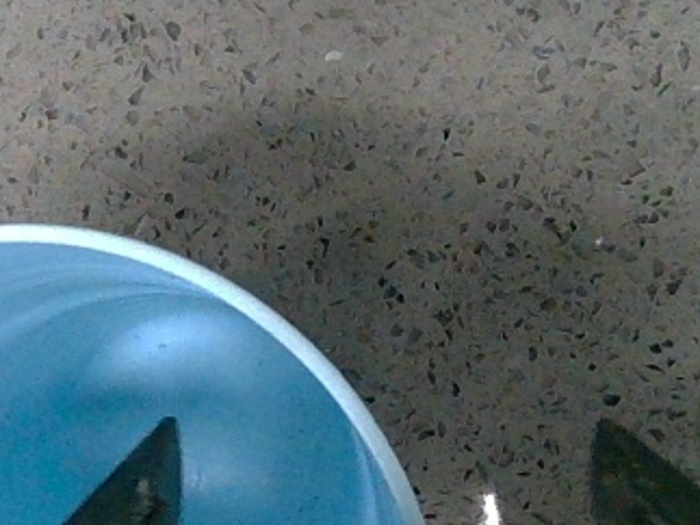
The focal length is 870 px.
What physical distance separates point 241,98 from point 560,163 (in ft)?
0.190

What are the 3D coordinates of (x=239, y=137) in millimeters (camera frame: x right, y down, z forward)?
(-20, -23, 155)

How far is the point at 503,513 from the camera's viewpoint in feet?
0.498

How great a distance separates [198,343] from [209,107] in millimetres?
43

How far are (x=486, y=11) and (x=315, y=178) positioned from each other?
4.3 centimetres

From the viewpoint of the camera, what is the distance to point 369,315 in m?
0.153

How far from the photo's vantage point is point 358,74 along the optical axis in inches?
6.10

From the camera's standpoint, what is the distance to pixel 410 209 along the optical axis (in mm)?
154

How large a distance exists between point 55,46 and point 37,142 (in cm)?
1.8

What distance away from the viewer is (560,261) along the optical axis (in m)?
0.153

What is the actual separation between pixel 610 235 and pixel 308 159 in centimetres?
5.4

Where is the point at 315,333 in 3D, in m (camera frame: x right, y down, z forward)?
(-0.006, 0.012, 0.154)

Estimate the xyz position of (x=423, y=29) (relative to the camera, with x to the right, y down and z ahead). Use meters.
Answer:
(0.013, -0.042, 0.155)

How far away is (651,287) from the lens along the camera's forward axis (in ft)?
0.499

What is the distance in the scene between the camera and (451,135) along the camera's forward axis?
6.06 inches

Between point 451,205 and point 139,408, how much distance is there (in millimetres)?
66

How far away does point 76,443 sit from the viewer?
15.0 centimetres

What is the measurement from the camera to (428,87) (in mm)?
154
